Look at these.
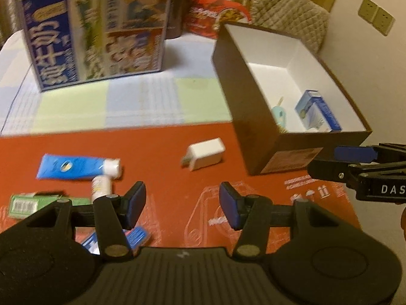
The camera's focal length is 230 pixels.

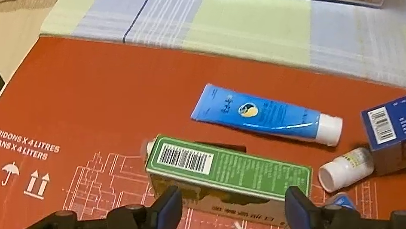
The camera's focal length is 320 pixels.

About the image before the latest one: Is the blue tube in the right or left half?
Left
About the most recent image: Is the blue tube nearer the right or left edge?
Right
